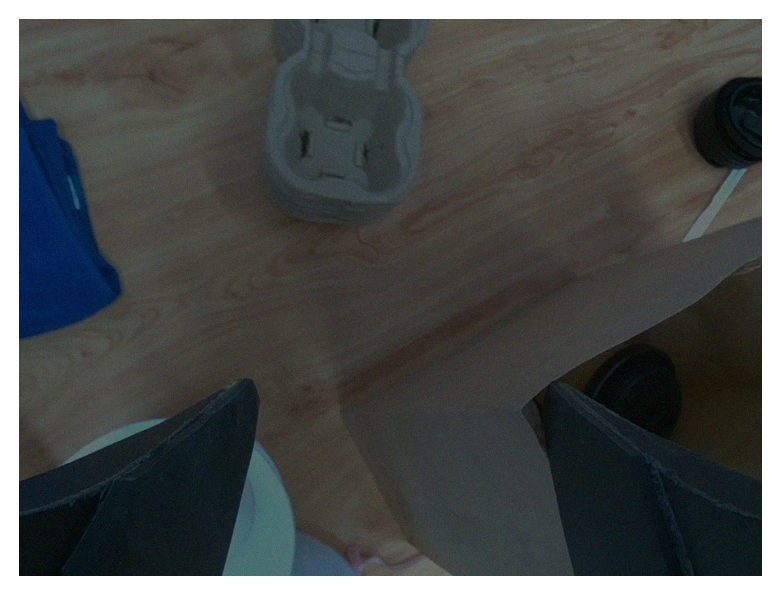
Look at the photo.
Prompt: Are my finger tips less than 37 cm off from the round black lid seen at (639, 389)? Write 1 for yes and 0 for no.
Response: 1

